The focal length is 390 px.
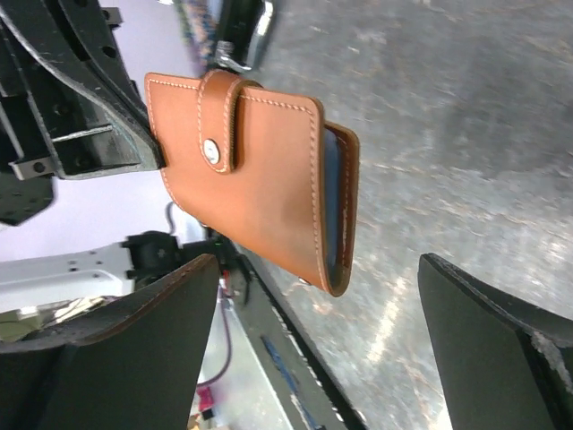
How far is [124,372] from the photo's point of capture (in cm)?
8.2

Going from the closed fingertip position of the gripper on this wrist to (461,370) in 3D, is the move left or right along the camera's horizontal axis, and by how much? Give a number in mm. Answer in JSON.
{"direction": "right", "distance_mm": 35}

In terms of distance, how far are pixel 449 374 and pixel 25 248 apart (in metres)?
0.906

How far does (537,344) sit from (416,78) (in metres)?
0.208

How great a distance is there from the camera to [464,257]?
221mm

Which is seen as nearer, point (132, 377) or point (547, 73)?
point (132, 377)

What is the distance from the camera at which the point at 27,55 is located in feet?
0.711

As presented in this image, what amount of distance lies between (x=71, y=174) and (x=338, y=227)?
0.171m

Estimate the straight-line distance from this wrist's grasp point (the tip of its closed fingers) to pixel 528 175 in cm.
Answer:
11.8

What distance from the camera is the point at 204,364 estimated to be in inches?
35.38

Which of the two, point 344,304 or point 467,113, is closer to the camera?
point 467,113

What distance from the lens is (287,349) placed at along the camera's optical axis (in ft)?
1.555

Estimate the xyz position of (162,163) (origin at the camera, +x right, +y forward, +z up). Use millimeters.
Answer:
(-59, 193, 25)

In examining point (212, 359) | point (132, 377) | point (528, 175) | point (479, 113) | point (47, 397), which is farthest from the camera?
point (212, 359)

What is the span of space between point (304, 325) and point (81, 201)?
603 millimetres

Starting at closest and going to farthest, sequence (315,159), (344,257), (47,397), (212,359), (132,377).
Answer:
(47,397)
(132,377)
(315,159)
(344,257)
(212,359)

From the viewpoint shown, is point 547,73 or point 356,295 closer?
point 547,73

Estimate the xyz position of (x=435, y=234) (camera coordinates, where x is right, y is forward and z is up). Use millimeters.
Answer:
(96, 239, -12)

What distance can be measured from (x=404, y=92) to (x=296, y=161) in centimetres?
15.2

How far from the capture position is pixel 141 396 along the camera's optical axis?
0.089m

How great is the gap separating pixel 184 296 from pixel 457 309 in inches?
3.08

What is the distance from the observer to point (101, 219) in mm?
854

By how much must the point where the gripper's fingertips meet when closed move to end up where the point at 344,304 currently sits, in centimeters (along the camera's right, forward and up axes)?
(4.1, 19.9, -6.3)

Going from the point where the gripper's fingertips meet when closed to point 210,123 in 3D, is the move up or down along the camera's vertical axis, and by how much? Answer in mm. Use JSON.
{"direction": "up", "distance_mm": 53}

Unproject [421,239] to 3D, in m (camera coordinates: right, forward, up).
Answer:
(0.091, 0.252, -0.016)

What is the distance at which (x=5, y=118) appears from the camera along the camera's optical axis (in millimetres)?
229

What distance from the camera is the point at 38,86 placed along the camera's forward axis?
0.220 metres
